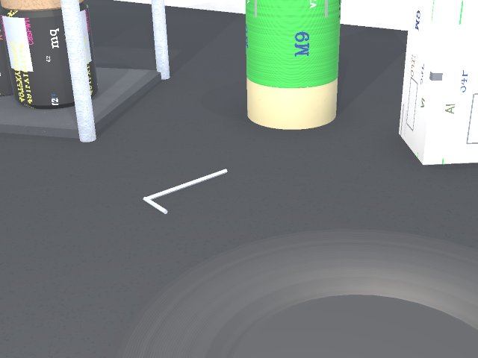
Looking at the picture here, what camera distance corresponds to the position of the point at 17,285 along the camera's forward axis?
1.241 feet

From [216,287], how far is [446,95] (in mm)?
257

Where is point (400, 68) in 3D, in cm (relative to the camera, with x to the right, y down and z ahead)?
(19.6, -13.5, 77.9)

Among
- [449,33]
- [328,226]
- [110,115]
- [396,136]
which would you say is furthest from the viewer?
[110,115]

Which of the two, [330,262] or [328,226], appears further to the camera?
[328,226]

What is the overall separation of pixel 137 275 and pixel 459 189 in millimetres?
250

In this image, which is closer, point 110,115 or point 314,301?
point 314,301

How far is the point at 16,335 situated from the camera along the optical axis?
33.7 cm

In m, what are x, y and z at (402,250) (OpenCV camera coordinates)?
(0.096, 0.042, 0.378)

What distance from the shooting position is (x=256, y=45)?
0.583m

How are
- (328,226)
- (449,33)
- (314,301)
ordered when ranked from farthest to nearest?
(449,33)
(328,226)
(314,301)

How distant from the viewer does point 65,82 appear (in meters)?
0.630

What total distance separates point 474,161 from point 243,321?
28.0cm

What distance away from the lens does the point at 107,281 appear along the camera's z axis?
38.0 centimetres

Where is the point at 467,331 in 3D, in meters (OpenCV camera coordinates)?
(0.116, 0.077, 0.325)

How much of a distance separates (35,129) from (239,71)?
27.9 cm

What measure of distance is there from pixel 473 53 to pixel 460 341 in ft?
0.815

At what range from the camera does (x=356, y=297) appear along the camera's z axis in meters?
0.353

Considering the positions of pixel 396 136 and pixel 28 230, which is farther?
pixel 396 136

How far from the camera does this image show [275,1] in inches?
21.76

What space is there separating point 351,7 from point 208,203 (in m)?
0.634

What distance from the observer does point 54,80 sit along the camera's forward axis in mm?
625

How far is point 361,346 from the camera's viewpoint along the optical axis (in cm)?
31.6
